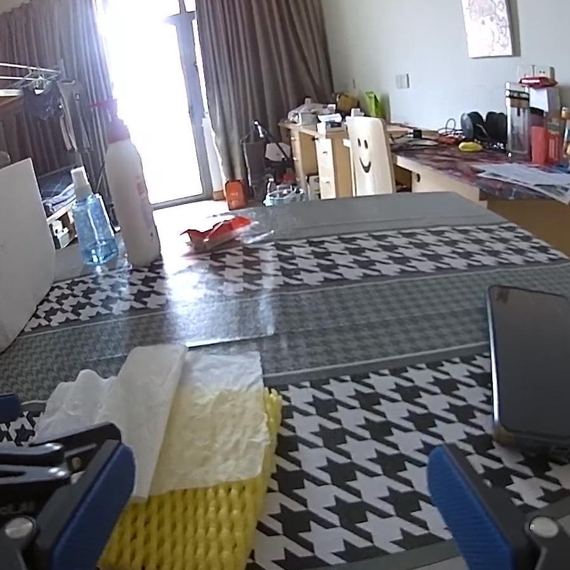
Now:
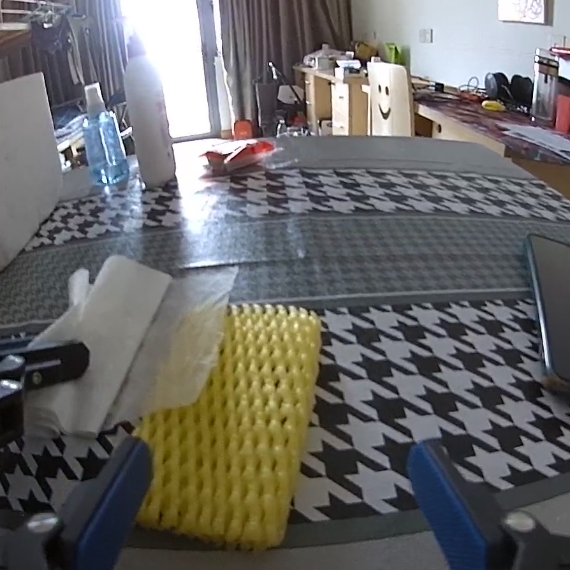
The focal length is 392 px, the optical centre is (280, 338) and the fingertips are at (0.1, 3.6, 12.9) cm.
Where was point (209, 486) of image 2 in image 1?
[180, 544]
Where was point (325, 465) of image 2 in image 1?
[282, 524]
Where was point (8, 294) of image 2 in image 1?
[11, 374]
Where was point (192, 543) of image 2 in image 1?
out of view
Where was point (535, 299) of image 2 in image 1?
[490, 353]
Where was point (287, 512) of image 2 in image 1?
[243, 565]
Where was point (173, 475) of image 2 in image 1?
[152, 536]
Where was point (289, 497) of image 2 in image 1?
[246, 553]
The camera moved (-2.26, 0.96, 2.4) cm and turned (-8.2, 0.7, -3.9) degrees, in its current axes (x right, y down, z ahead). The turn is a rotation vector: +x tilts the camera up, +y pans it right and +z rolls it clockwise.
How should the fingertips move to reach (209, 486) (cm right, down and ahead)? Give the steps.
In image 1: (180, 544)
Lens distortion: too large to triangulate
Depth ≈ 12.1 cm
Right of the camera ≈ -2.3 cm
Down from the camera ≈ 4.9 cm
Offset = (right, down, depth) - fingertips = (-2.3, 4.9, 12.1) - (0.1, 3.6, 12.9) = (-2.4, 1.3, -0.8) cm
Between the fingers? maybe
